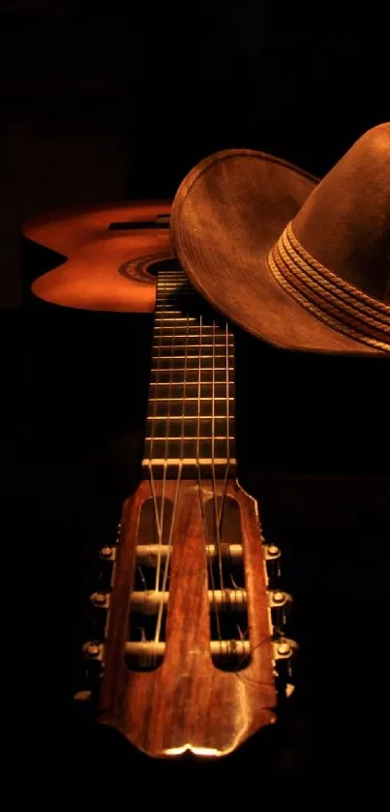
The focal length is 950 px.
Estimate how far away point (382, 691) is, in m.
0.758
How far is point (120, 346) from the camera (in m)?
0.922
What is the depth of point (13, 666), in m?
0.768
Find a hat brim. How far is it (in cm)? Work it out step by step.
Position in the image: (242, 246)
Edge pixels: (209, 157), (294, 348)
Apparent size = √((294 − 209)² + (348 − 157)²) = 209 px
Actual size ≈ 20.4 cm
Distance = focal length × actual size / apparent size = 950 × 20.4 / 209 = 92.7 cm
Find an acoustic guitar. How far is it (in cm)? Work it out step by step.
Position in the image: (178, 510)
Edge pixels: (128, 204), (213, 754)
Apparent size = √((213 − 128)² + (754 − 204)²) = 557 px
Actual size ≈ 35.6 cm
Distance = focal length × actual size / apparent size = 950 × 35.6 / 557 = 60.7 cm
